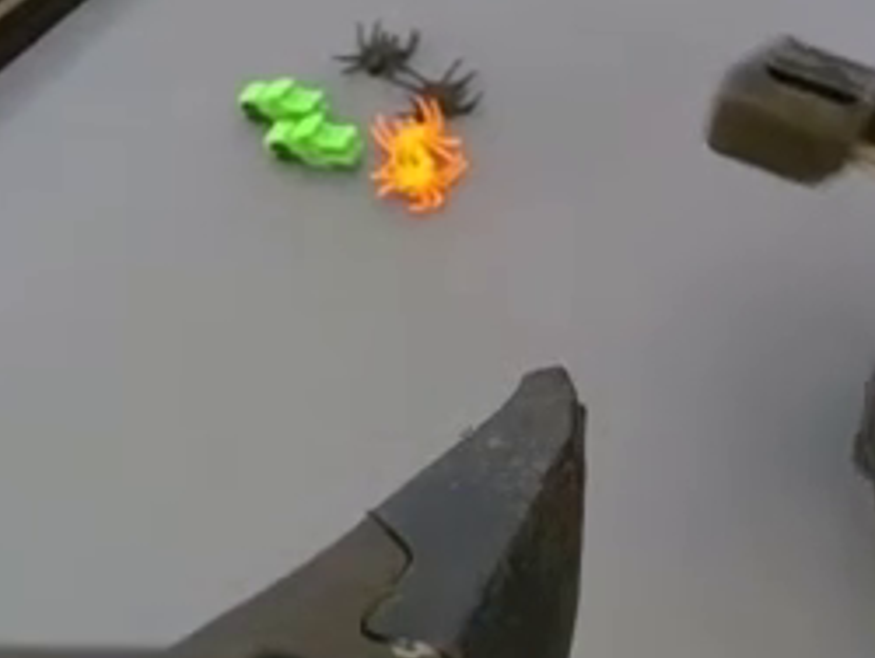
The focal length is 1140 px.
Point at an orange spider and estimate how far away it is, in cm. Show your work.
Location: (425, 159)
Opposite edges: (376, 178), (459, 141)
Size in the image = √((459 - 376)² + (178 - 141)²) = 91 px
True size ≈ 3.2 cm
Distance = focal length · true size / size in the image = 1140 · 3.2 / 91 = 40.1 cm
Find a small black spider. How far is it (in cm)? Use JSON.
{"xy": [379, 57], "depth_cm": 43.5}
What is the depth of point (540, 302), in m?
0.355
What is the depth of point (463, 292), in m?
0.359
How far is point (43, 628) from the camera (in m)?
0.288
